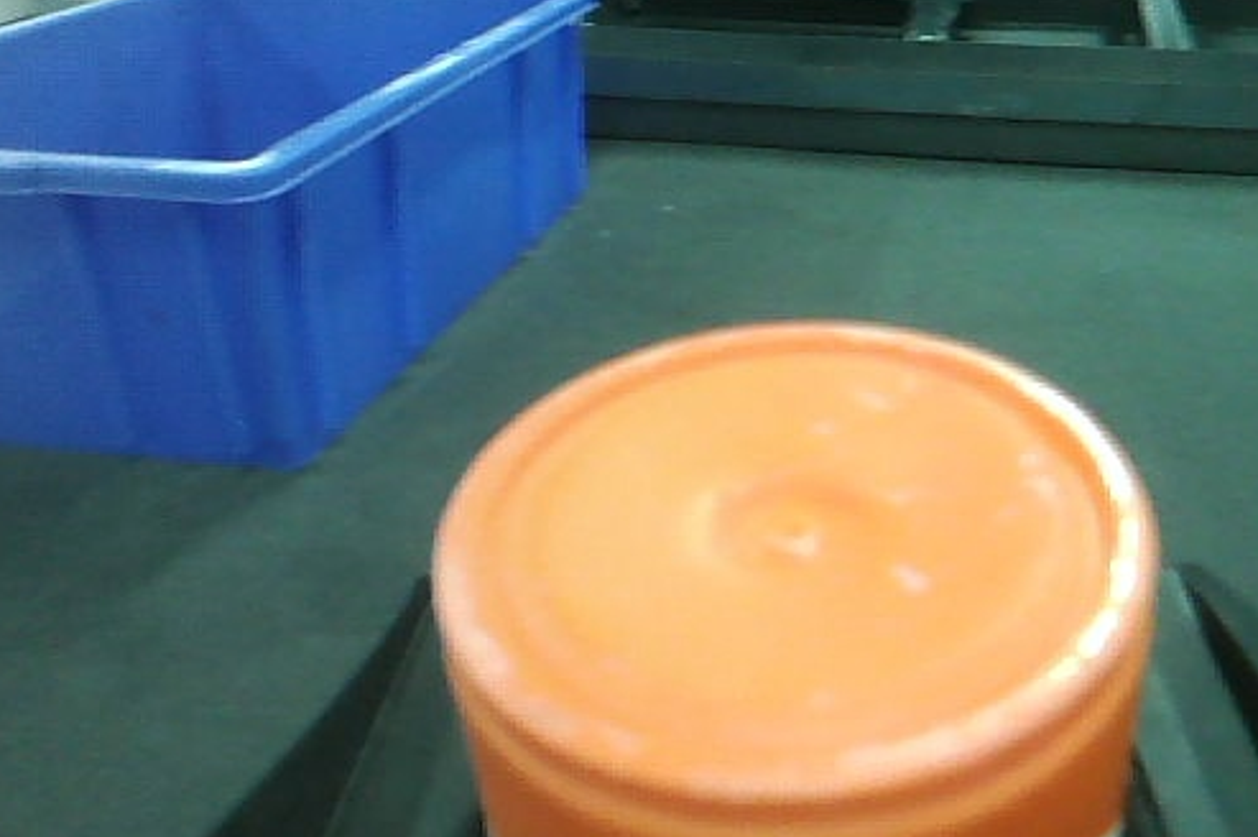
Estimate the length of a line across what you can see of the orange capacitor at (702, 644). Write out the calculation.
Physical size ≈ 4.6 cm
Endpoints: (445, 644), (1152, 644)
Apparent size = 1152 - 445 = 707 px
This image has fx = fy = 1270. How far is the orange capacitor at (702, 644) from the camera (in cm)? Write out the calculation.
Distance from the camera = focal length × physical size / apparent size = 1270 × 4.6 / 707 = 8.3 cm
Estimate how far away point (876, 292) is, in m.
0.878
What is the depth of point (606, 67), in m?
1.158
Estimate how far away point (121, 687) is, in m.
0.512
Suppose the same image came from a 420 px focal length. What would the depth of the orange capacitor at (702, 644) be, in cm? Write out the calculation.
Distance from the camera = focal length × physical size / apparent size = 420 × 4.6 / 707 = 2.7 cm
